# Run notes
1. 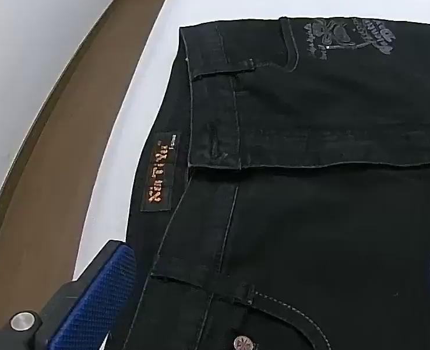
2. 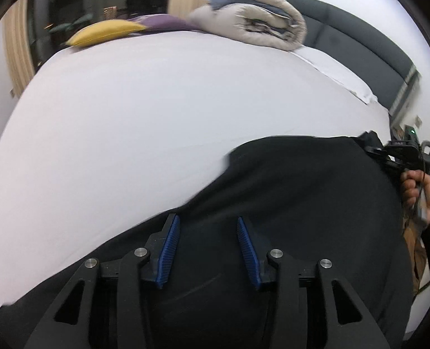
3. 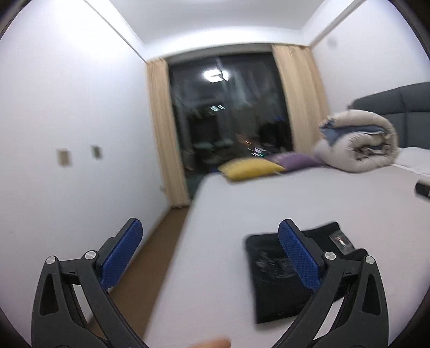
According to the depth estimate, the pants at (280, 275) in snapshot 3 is 27.7 centimeters from the camera.
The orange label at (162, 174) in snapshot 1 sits 24.2 centimeters from the camera.
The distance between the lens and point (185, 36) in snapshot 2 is 57.8 centimeters.
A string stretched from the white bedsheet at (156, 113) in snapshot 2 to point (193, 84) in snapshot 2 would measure 10.7 centimeters.
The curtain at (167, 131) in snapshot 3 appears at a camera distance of 249.5 centimeters.
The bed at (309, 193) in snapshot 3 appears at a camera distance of 75.2 centimeters.
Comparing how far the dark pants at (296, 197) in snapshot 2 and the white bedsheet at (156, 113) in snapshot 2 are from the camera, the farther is the white bedsheet.
